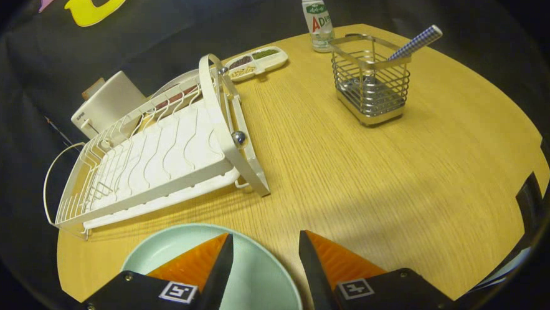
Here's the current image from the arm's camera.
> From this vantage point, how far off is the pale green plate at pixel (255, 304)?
123mm
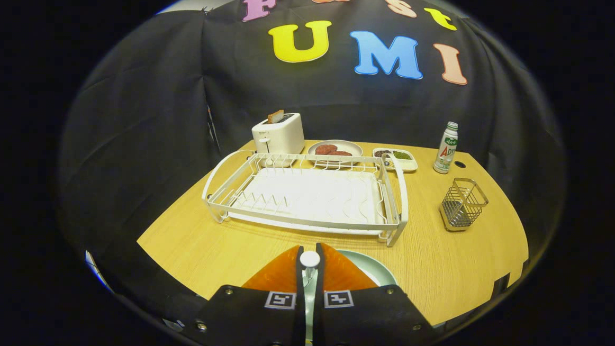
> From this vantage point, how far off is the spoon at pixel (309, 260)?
107mm
